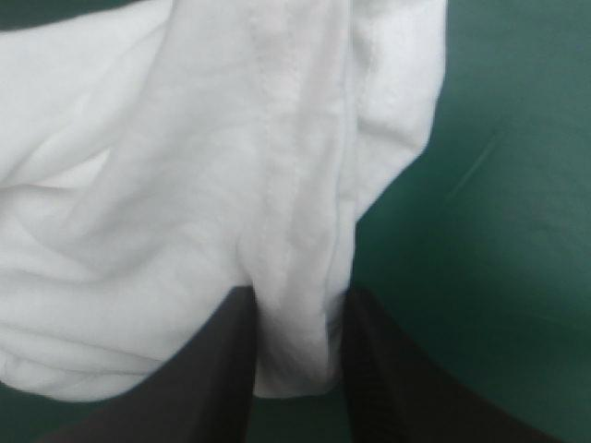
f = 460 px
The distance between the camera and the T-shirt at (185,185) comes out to 0.124m.
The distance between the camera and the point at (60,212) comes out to 0.135m.
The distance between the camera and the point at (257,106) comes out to 0.116m.
